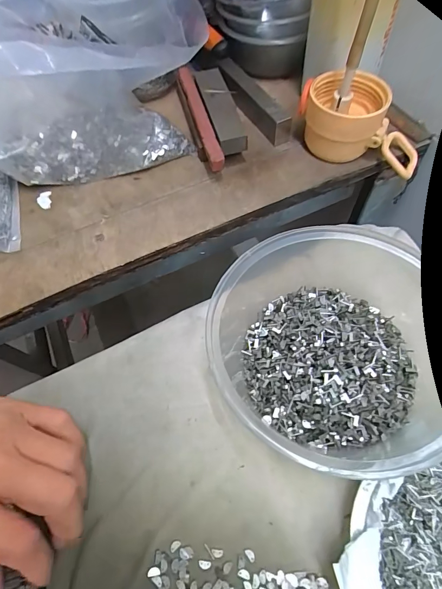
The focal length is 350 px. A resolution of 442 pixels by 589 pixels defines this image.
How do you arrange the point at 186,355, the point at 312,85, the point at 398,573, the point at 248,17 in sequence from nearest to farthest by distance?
the point at 398,573 < the point at 186,355 < the point at 312,85 < the point at 248,17

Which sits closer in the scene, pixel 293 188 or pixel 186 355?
pixel 186 355

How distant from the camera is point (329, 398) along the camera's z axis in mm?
211

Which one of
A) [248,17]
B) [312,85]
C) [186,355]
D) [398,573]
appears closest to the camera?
[398,573]

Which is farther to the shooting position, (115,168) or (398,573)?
(115,168)

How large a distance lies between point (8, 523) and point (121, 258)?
17.5cm

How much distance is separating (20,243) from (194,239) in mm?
143

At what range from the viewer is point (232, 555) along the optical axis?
0.197 m

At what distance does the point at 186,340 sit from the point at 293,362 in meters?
0.087

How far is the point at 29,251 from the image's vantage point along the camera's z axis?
285 millimetres

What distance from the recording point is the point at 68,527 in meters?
0.180

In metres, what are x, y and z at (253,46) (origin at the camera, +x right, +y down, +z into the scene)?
(0.032, -0.242, 0.345)

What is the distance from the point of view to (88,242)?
0.936 feet

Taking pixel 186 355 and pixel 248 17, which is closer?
pixel 186 355

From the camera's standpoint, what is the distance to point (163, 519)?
8.16 inches

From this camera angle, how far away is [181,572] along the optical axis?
0.639ft

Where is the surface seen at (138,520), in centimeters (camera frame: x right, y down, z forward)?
(-4.8, 13.3, 20.7)

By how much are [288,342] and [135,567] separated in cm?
15.5

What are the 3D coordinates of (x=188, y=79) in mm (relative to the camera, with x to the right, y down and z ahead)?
(-32, -211, 345)

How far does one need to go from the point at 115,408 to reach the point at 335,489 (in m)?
0.150

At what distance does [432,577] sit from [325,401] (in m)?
0.102

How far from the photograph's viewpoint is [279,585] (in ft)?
0.617

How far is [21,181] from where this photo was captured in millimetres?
315
